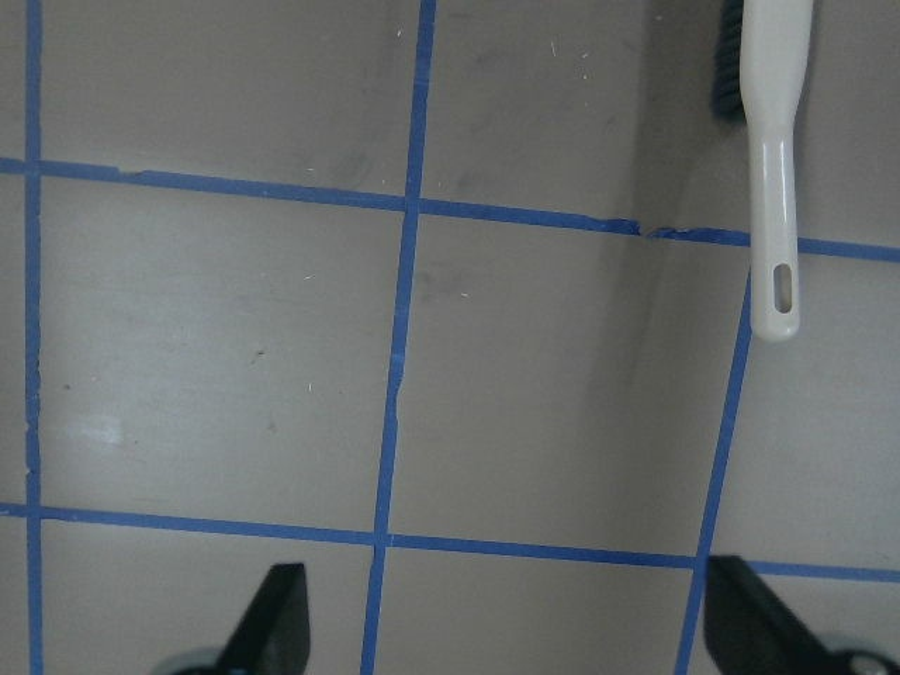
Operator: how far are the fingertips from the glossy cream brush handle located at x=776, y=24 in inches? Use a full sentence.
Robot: The straight-line distance between the gripper tips and the glossy cream brush handle located at x=776, y=24 is 13.9 inches.
